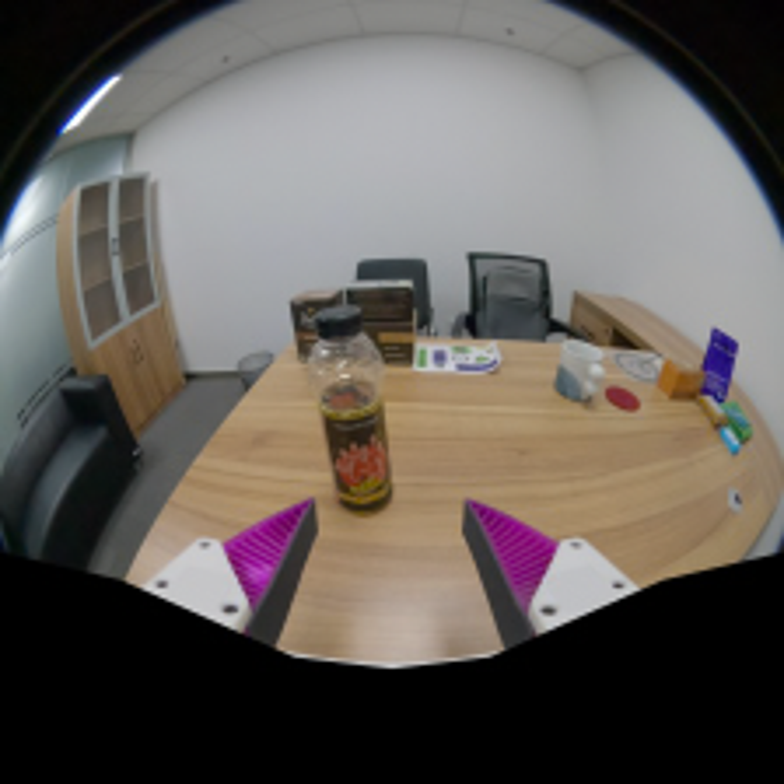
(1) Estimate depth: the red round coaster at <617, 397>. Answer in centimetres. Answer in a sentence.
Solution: The z-distance from the camera to the red round coaster at <617, 397> is 51.2 centimetres.
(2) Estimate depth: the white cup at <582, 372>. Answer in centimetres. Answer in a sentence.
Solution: The z-distance from the camera to the white cup at <582, 372> is 47.6 centimetres.
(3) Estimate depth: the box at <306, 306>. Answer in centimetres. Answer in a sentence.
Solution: The z-distance from the camera to the box at <306, 306> is 60.9 centimetres.
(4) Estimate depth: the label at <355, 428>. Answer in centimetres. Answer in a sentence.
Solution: The z-distance from the camera to the label at <355, 428> is 27.8 centimetres.
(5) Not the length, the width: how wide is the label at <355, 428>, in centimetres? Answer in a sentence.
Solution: The true width of the label at <355, 428> is 5.5 centimetres.
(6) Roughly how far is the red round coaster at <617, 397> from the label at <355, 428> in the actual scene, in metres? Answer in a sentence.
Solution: The segment joining the red round coaster at <617, 397> and the label at <355, 428> has a length of 0.556 metres.
